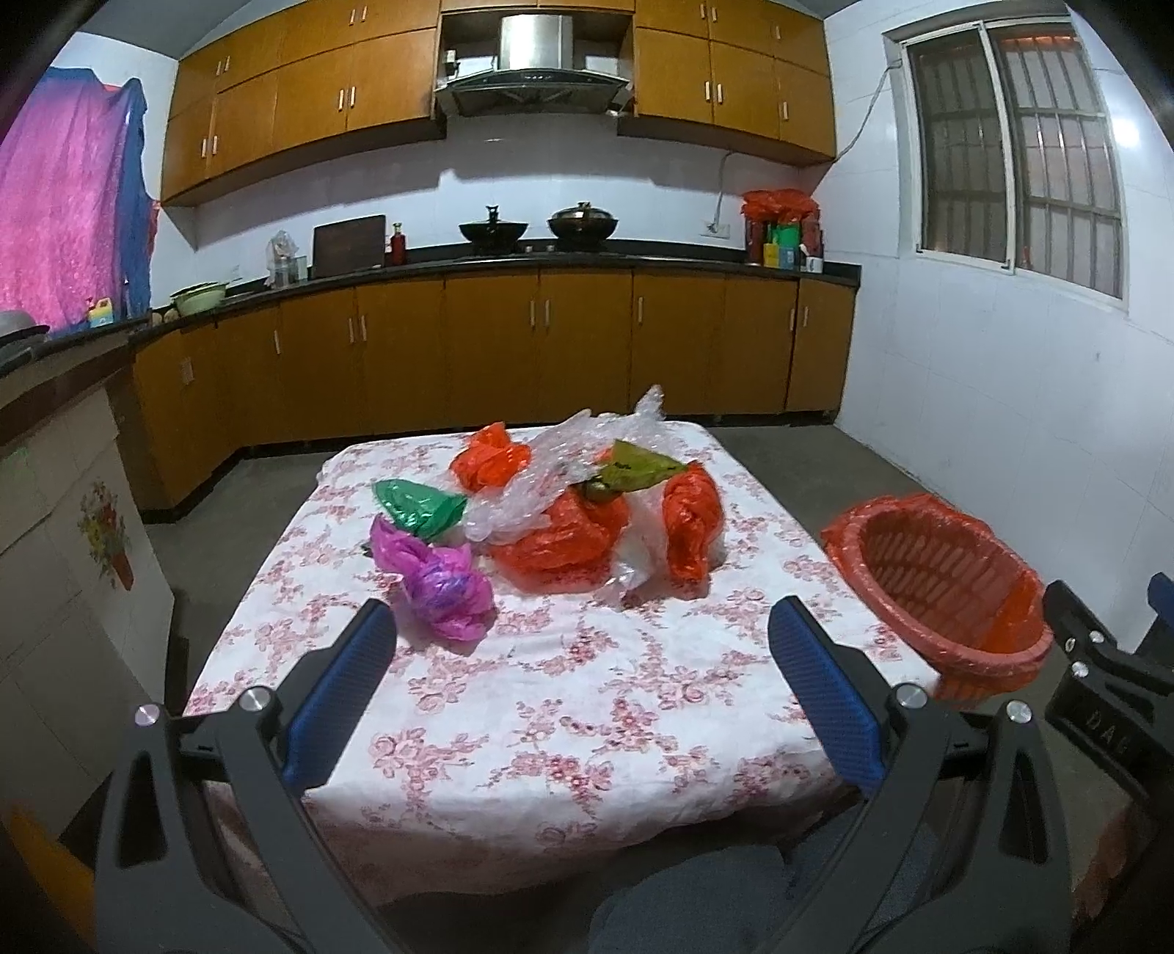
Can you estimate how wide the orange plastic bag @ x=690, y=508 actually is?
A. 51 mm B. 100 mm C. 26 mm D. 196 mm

A

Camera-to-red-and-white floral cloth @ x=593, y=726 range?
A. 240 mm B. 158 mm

A

